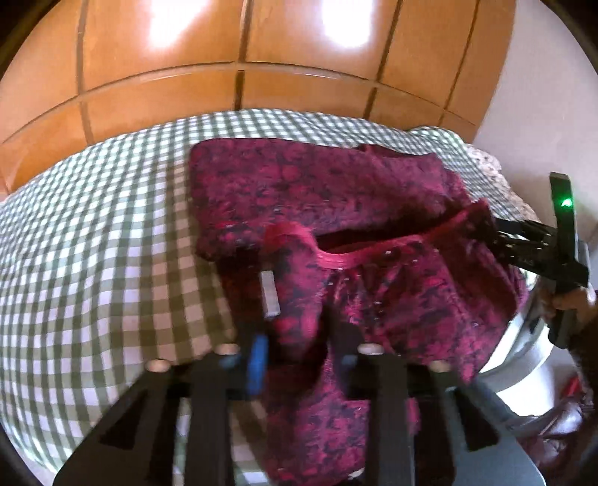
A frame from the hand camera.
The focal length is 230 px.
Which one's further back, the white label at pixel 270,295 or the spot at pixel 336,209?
The spot at pixel 336,209.
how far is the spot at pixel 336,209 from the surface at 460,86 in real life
0.999 m.
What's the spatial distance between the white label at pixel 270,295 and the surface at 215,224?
0.103 m.
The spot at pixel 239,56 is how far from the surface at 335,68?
0.257 m.
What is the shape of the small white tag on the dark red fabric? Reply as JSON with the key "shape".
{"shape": "rectangular"}
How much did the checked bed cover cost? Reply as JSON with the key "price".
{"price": "can't tell from the photo"}
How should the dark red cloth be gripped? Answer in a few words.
Gently, without pulling or snagging it.
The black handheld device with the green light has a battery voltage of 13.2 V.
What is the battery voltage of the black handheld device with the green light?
Its battery voltage is 13.2 V.
